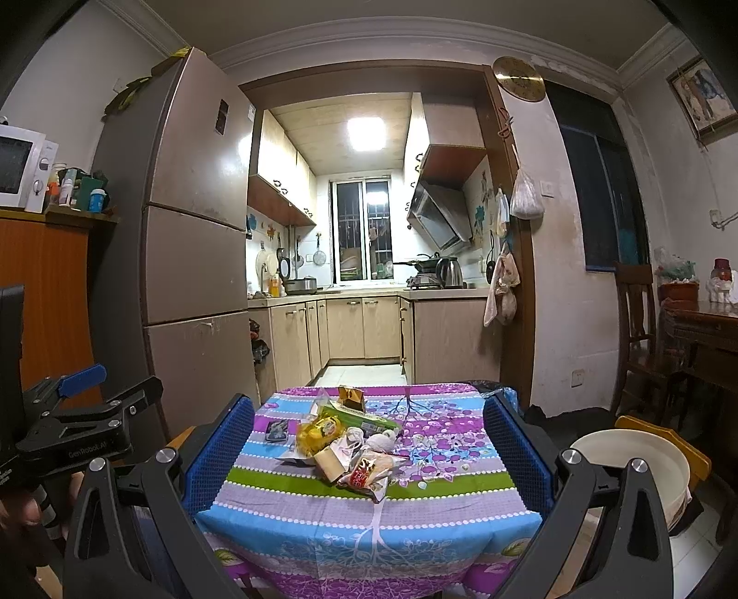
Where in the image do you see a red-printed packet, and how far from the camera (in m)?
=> (367, 468), 0.35 metres
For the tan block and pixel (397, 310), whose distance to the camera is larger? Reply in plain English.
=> Pixel (397, 310), it's more distant.
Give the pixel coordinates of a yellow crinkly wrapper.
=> (321, 429)
